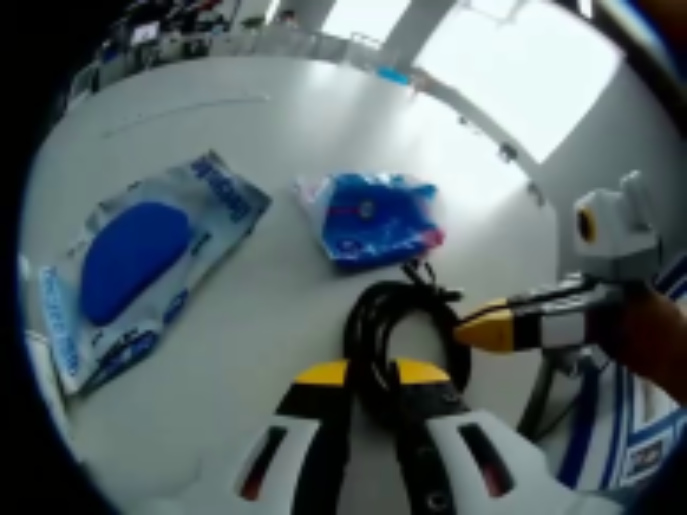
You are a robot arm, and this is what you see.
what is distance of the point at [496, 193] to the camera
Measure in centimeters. 46.1
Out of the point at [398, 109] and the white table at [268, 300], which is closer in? white table at [268, 300]
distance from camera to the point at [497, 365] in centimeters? 18.2
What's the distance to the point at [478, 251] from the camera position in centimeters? 26.9
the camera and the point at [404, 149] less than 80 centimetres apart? Yes.
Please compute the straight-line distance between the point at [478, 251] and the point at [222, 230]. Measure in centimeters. 27.9
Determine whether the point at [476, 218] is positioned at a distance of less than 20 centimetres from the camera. No.
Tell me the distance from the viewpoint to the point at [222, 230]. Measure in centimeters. 13.3
